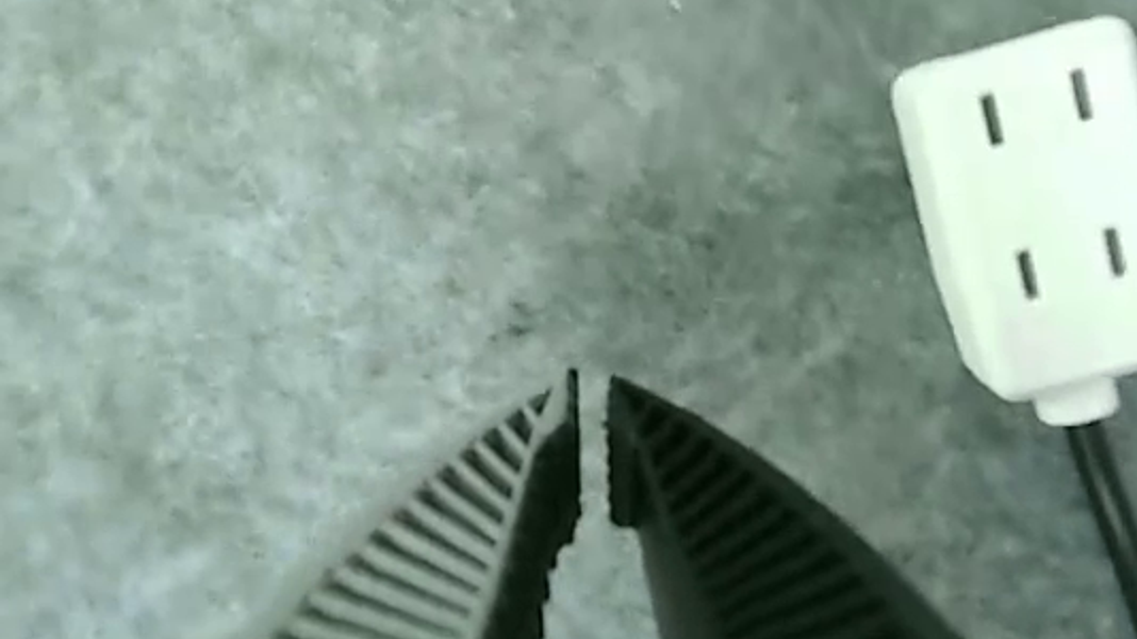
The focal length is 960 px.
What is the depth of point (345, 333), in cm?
14.8
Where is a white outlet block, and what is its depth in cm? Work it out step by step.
Location: (1042, 203)
Edges: (1007, 41), (1091, 419)
Apparent size = √((1091 − 1007)² + (419 − 41)²) = 387 px
True size ≈ 5.1 cm
Distance = focal length × true size ÷ apparent size = 960 × 5.1 ÷ 387 = 12.7 cm
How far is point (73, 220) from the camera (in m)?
0.152
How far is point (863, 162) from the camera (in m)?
0.139
